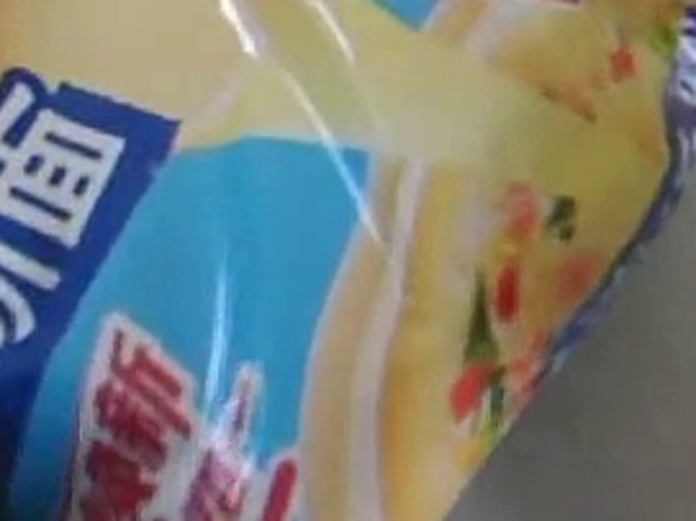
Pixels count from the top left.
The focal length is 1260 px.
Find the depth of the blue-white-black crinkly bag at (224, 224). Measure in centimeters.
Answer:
11.1 centimeters.
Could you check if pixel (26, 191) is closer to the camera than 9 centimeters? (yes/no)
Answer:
No.
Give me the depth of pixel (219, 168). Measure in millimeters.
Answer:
112 millimeters.
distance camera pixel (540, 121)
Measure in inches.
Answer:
4.3 inches.
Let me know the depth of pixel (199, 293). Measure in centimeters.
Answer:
11.2 centimeters.
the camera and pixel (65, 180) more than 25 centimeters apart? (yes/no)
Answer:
No.
